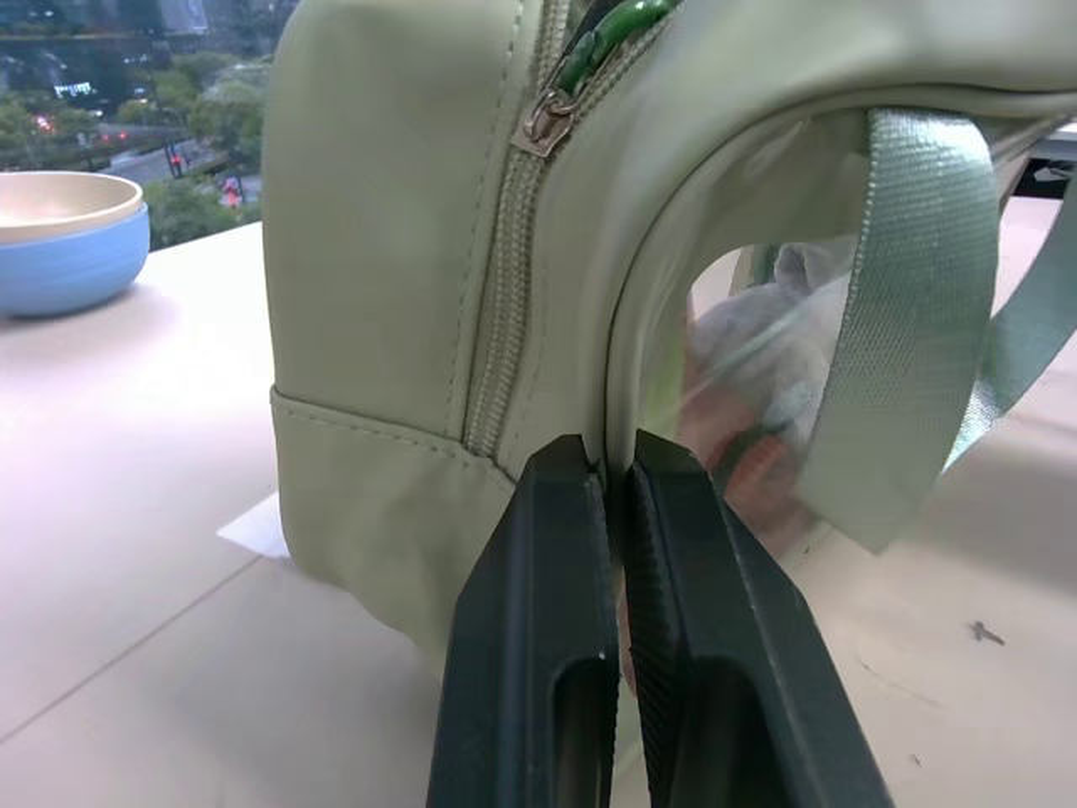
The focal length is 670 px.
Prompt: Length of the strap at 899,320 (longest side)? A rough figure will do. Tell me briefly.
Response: Roughly 59 mm.

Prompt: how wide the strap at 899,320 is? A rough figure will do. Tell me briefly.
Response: Best guess: 17 mm.

